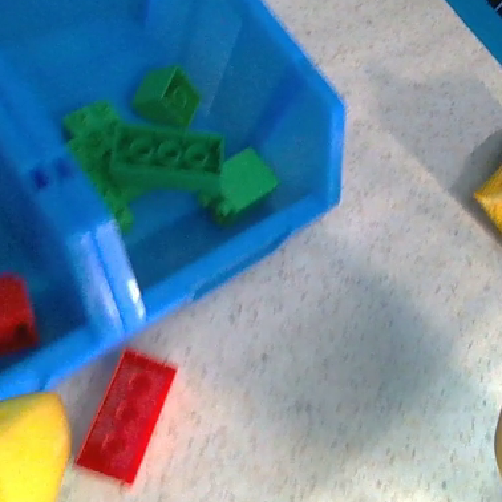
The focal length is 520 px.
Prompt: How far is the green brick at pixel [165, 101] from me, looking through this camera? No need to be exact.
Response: Approx. 339 mm

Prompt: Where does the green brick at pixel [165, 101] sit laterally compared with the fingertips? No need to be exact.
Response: Left: 77 mm

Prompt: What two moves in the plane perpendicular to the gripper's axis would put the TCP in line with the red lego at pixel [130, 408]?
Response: Left: 79 mm; down: 132 mm

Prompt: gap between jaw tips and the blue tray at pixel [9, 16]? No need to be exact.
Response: Approx. 341 mm

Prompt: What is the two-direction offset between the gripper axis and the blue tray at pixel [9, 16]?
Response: Left: 177 mm; up: 48 mm

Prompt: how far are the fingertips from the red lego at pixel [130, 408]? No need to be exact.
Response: Approx. 202 mm

